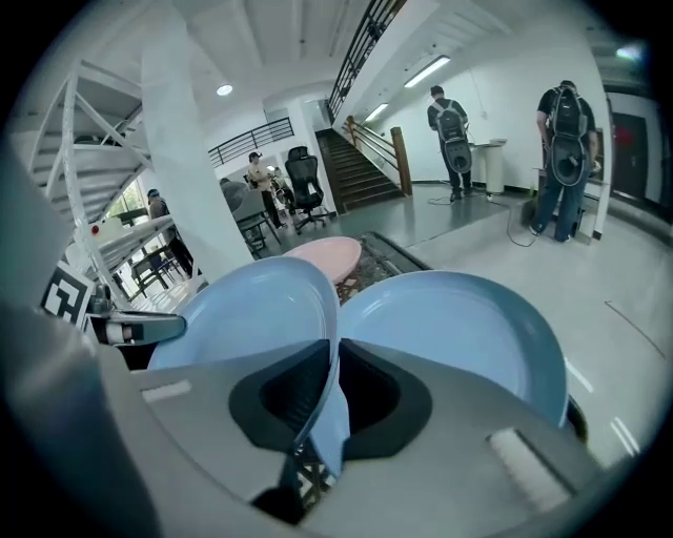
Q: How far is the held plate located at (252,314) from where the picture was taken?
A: I'd estimate 16.1 cm.
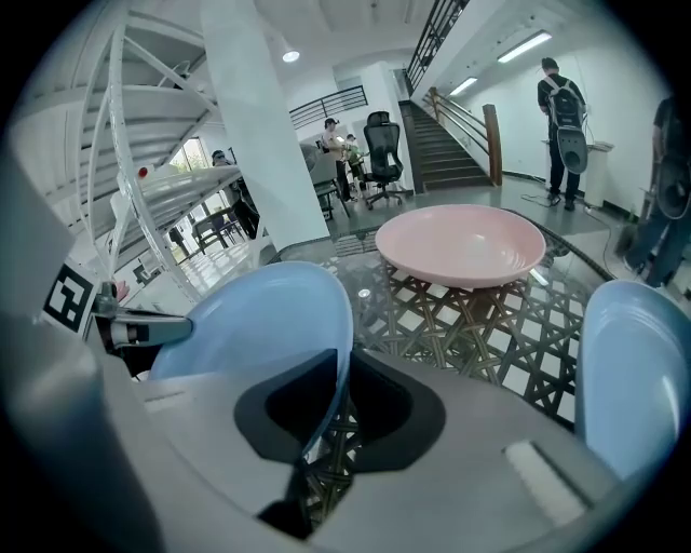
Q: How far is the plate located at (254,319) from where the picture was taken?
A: I'd estimate 15.0 cm.
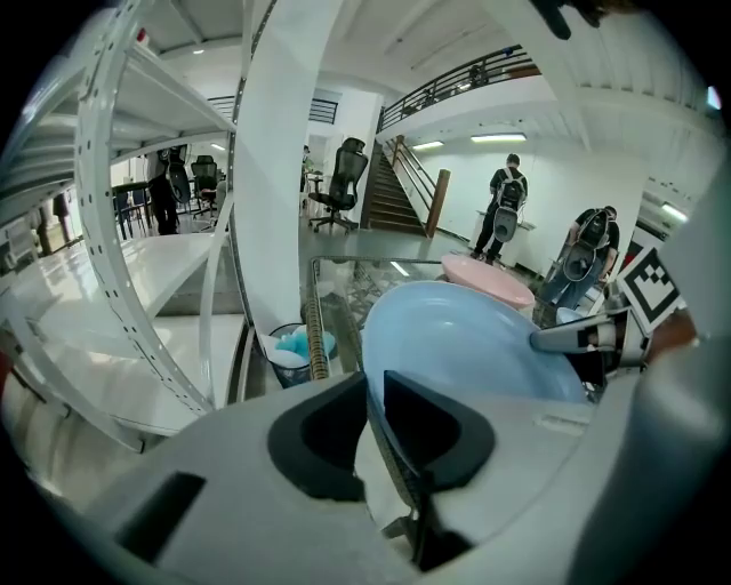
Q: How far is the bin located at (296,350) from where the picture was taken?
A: I'd estimate 57.2 cm.
